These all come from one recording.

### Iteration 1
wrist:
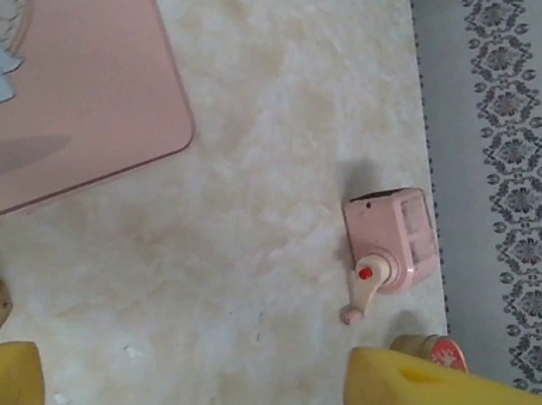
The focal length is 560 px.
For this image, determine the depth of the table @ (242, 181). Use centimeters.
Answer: 42.9 cm.

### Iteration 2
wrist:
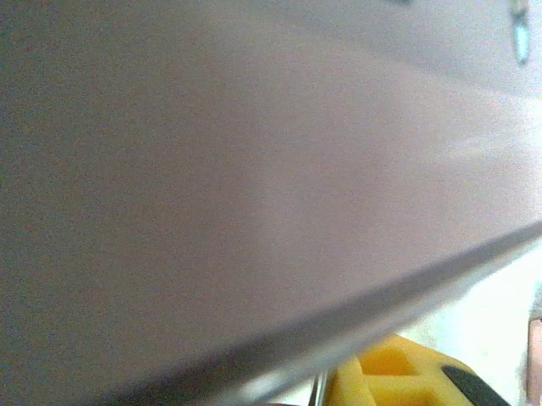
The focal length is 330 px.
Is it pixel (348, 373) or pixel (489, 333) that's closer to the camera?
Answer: Pixel (348, 373).
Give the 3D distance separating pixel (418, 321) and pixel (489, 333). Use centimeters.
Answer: 10.5 cm.
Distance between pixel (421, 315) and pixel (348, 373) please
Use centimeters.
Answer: 14.4 cm.
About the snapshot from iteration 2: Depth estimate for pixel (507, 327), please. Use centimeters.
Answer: 26.4 cm.
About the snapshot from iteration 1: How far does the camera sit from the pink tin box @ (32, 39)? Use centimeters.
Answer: 20.8 cm.
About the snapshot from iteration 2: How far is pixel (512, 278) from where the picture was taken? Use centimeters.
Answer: 27.2 cm.
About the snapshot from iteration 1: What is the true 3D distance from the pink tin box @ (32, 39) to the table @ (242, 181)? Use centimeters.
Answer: 23.7 cm.
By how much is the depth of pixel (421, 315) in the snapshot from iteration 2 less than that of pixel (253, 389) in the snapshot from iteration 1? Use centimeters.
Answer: 22.4 cm.
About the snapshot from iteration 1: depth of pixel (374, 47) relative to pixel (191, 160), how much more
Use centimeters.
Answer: 24.1 cm.
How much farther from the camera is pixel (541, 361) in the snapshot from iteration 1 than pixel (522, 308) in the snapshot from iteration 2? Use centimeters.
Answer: 38.7 cm.
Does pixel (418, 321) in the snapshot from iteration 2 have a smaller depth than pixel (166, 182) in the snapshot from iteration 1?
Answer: Yes.
